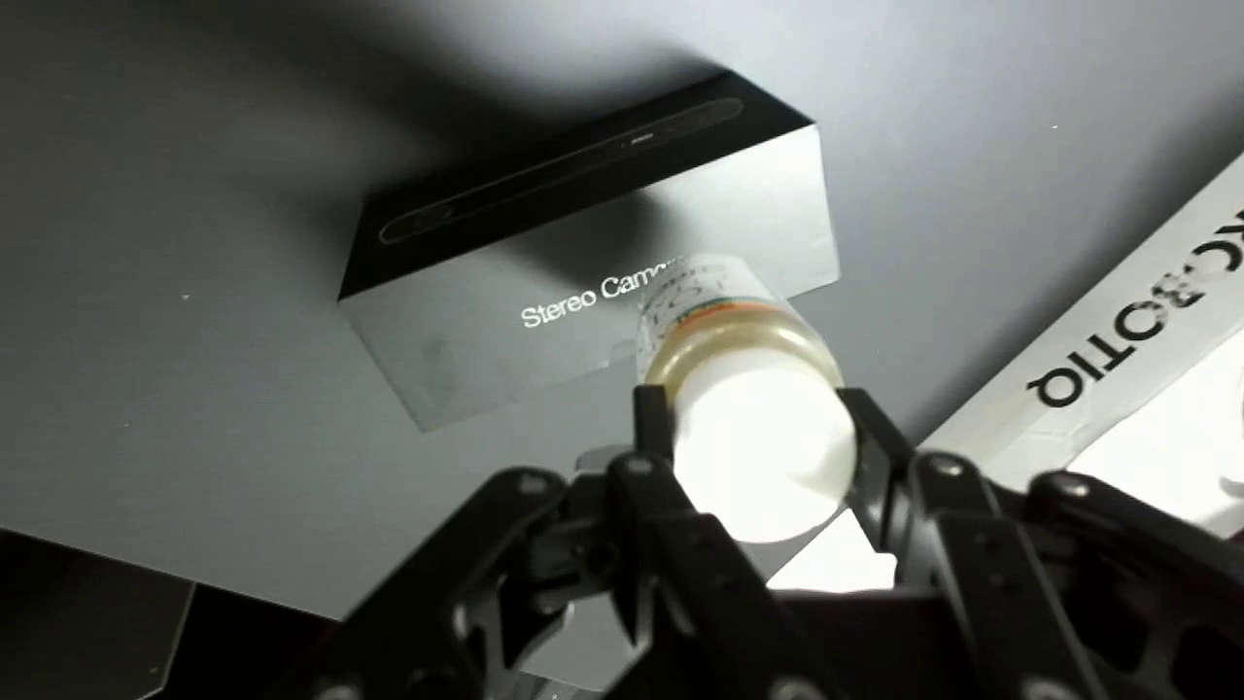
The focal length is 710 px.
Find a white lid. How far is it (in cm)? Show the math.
Position in the image: (766, 429)
Endpoints: (763, 348), (766, 541)
Span in the image = sqrt((766 - 763)^2 + (541 - 348)^2) = 193 px
Actual span ≈ 4.2 cm
Distance from the camera = focal length * actual span / span in the image = 710 * 4.2 / 193 = 15.5 cm
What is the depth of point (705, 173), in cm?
28.1
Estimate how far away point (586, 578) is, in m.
0.119
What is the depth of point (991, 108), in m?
0.411
